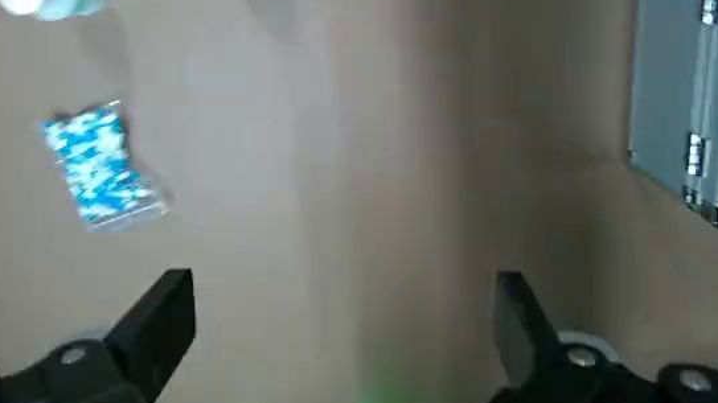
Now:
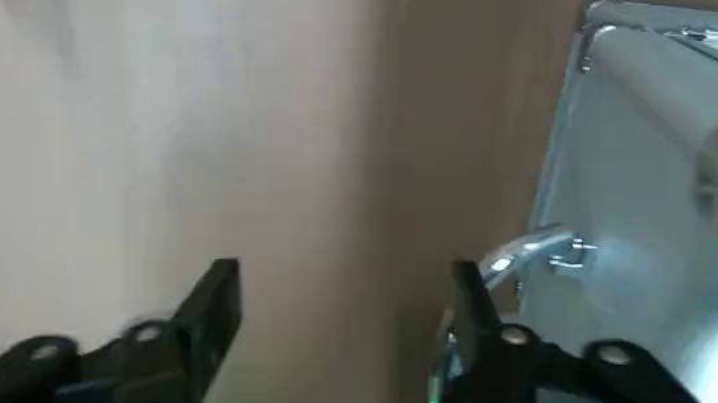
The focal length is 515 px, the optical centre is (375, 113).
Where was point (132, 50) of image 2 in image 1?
[339, 26]
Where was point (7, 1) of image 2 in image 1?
[252, 7]
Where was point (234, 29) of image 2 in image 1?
out of view
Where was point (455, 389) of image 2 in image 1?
on the gripper
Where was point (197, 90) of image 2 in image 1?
[386, 47]
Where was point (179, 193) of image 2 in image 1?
[377, 128]
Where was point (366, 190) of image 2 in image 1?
[512, 101]
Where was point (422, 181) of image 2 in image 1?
[551, 86]
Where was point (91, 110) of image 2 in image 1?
[312, 75]
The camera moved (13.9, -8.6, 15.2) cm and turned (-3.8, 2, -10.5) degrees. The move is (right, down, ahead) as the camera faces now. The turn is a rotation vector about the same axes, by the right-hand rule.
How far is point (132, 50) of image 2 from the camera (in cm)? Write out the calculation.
Match in image 1: (339, 26)
Lens distortion: small
Without the rotation = (339, 26) rotated by (3.8, -2, 10.5) degrees = (340, -17)
Parallax in x = 340 − 132 = 208 px
Pixels from centre = 340 − 375 = -35 px
Depth = (focal length × move right − pixels from centre × move ahead) / parallax = (515 × 13.9 − (-35) × 15.2) / 208 = (7158.5 − (-532)) / 208 = 7690.5 / 208 = 37.0 cm
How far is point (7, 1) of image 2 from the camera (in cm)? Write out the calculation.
Match in image 1: (252, 7)
Lens distortion: small
Without the rotation = (252, 7) rotated by (3.8, -2, 10.5) degrees = (256, -53)
Parallax in x = 256 − 7 = 249 px
Pixels from centre = 256 − 375 = -119 px
Depth = (focal length × move right − pixels from centre × move ahead) / parallax = (515 × 13.9 − (-119) × 15.2) / 249 = (7158.5 − (-1808.8)) / 249 = 8967.3 / 249 = 36.0 cm
